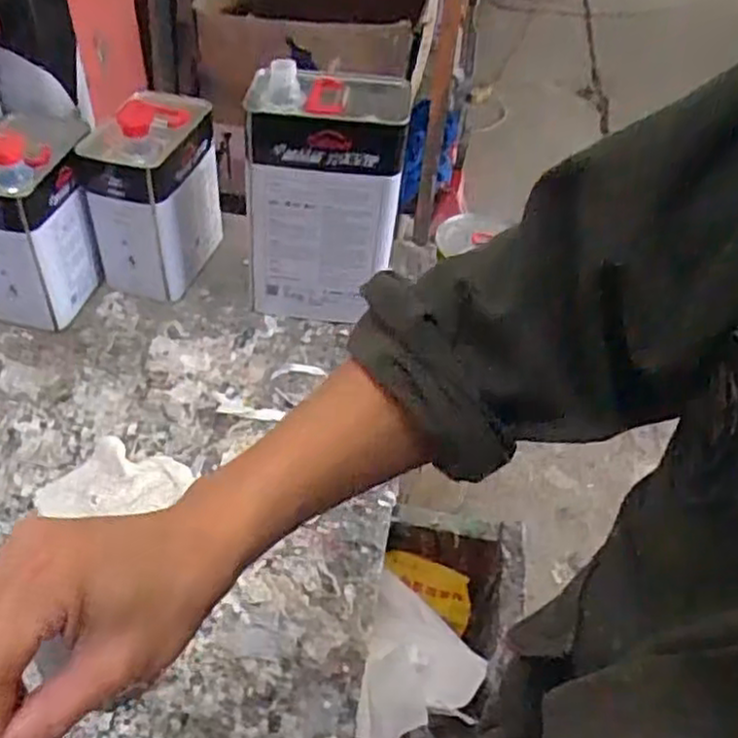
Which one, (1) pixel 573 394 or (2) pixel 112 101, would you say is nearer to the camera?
(1) pixel 573 394

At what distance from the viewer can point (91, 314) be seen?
0.86m

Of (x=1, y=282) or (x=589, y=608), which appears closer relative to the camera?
(x=589, y=608)

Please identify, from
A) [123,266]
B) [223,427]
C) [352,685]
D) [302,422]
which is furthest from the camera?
[123,266]

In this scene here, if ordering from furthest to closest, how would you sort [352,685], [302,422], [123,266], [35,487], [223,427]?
1. [123,266]
2. [223,427]
3. [35,487]
4. [352,685]
5. [302,422]

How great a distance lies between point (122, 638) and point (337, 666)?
1.172 ft

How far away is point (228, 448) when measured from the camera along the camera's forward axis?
2.389 feet

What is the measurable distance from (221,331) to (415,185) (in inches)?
22.32

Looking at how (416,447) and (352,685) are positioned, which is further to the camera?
(352,685)

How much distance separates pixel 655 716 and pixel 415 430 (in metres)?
0.15

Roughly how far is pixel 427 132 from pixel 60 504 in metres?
0.87

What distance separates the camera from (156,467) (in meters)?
0.67

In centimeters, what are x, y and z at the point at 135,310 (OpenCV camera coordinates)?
(-29.2, -7.3, 88.1)

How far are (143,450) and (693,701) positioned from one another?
57.8 centimetres

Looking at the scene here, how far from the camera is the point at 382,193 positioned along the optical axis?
2.588 feet

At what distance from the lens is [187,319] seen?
2.872 ft

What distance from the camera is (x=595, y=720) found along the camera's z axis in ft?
0.97

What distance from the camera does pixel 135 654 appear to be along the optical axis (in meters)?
0.27

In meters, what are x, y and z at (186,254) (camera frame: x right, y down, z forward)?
(-0.228, -0.143, 0.888)

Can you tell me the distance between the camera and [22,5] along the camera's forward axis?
0.78 meters

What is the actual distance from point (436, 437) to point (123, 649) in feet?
0.56

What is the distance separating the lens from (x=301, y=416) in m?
0.35

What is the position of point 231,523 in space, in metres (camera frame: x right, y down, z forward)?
(-0.058, 0.065, 0.298)
